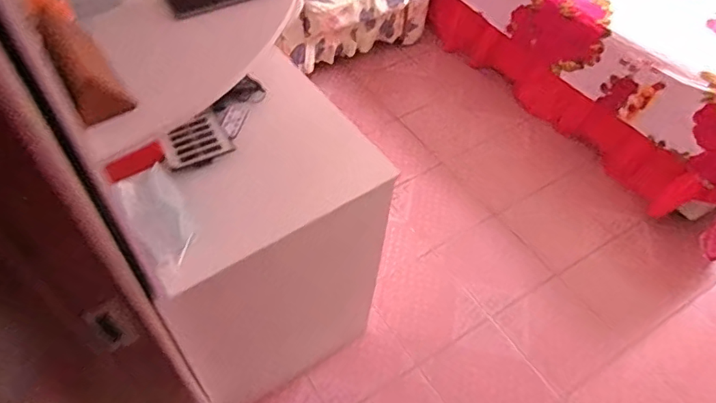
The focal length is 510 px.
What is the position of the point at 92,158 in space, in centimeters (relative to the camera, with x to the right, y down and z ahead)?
(-29.3, -4.7, 53.9)

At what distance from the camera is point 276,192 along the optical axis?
0.971m

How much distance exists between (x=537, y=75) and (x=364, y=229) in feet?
4.983

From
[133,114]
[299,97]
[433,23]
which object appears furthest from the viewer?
[433,23]

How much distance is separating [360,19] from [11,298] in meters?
1.891

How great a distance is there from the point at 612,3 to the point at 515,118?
1.969ft

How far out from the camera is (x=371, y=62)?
2586mm

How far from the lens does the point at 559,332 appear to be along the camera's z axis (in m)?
1.746

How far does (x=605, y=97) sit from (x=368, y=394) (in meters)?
1.453

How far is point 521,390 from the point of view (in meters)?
1.613

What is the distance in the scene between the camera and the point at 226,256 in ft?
2.843

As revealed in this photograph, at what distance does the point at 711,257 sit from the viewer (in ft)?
6.119

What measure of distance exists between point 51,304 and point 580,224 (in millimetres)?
1782

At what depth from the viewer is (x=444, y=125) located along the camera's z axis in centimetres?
238.8

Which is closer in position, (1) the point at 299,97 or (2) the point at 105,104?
(2) the point at 105,104

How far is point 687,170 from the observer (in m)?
1.900

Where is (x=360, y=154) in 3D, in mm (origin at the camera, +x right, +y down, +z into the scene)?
(3, -97, 1055)

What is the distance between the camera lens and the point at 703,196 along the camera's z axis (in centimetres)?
187.7

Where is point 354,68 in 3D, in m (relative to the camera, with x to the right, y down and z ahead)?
(-0.025, -0.657, 2.523)

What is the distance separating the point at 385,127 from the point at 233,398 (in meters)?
1.321

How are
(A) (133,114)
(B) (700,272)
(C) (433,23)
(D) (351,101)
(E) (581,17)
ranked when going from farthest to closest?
(C) (433,23)
(D) (351,101)
(E) (581,17)
(B) (700,272)
(A) (133,114)

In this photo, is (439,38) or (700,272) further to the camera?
(439,38)

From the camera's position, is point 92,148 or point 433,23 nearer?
point 92,148
